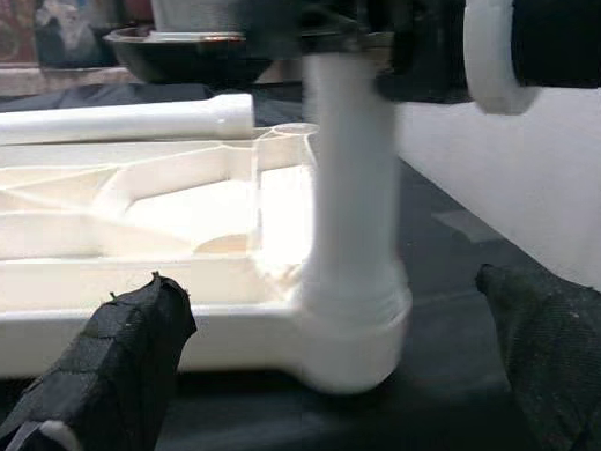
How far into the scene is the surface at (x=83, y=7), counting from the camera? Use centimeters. 106.3
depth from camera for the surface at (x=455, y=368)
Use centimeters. 24.1
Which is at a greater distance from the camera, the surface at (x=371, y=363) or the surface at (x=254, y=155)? surface at (x=254, y=155)
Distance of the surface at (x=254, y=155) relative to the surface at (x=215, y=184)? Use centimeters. 4.6
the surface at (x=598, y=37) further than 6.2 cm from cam yes
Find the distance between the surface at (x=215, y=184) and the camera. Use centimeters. 41.4
